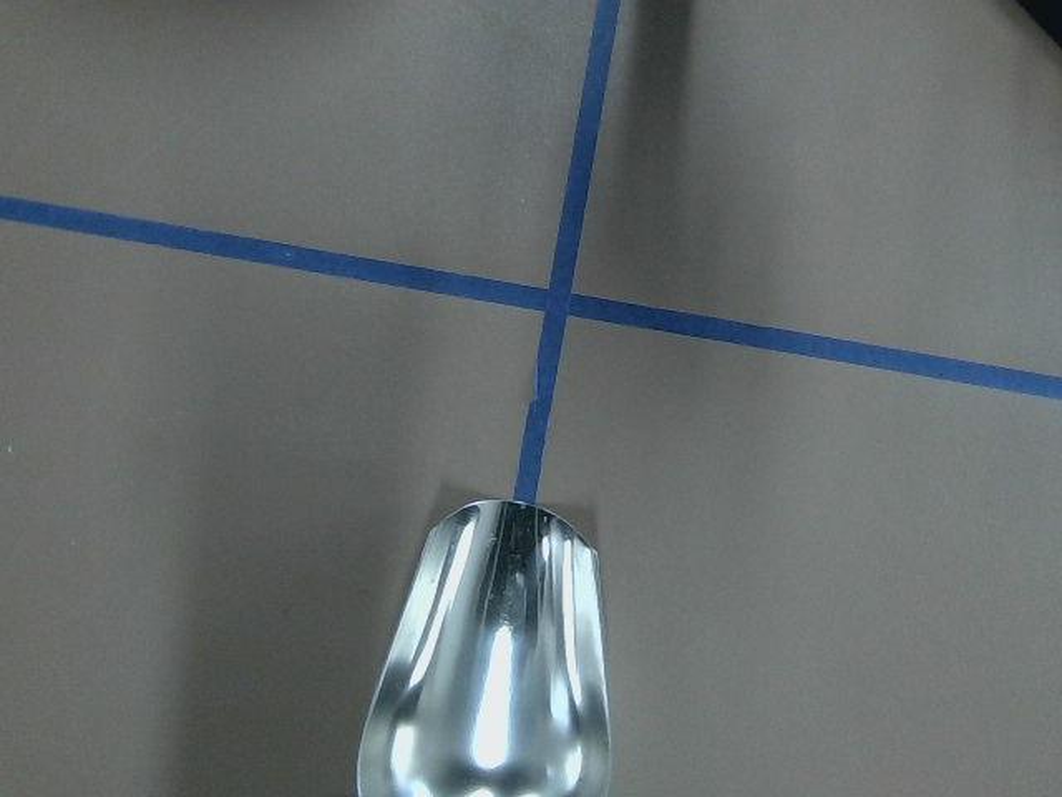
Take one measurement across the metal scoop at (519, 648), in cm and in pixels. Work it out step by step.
Actual size ≈ 8.7 cm
Edges: (392, 648), (603, 648)
Apparent size = 603 - 392 = 211 px
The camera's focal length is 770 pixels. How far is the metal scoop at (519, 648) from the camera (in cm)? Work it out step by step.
Distance = focal length × actual size / apparent size = 770 × 8.7 / 211 = 31.7 cm
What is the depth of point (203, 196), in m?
0.331
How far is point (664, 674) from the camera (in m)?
0.338
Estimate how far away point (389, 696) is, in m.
0.310
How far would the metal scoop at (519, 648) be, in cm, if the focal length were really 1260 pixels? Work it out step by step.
Distance = focal length × actual size / apparent size = 1260 × 8.7 / 211 = 52.0 cm
